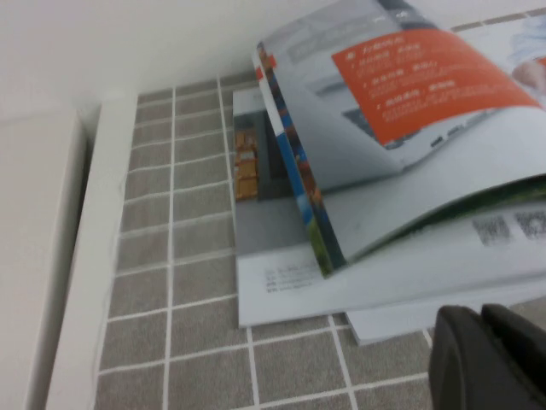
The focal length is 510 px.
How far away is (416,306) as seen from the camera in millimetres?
295

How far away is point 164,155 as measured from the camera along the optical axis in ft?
1.526

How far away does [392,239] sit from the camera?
30.4cm

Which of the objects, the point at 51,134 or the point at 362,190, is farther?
the point at 51,134

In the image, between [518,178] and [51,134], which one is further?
[51,134]

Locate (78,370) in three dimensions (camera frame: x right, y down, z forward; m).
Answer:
(-0.111, 0.093, 0.303)

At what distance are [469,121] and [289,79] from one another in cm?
15.8

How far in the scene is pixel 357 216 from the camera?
31.6cm

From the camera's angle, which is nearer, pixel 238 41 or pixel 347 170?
pixel 347 170

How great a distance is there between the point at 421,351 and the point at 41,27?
0.440 metres

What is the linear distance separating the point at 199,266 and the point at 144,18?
0.905ft

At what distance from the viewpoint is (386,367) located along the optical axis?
0.272 m

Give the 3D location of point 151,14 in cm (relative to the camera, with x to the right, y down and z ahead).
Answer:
(-11.3, -18.8, 49.6)

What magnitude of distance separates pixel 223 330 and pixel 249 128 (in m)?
0.218

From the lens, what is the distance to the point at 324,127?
0.370 meters

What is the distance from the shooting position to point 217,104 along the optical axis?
0.520 metres

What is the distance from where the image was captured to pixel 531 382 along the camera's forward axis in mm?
80

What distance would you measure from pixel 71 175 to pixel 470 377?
1.495 ft

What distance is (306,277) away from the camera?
0.322 m

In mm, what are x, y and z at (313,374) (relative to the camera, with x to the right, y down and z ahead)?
(24, 87, 276)

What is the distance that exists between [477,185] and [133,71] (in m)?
0.377
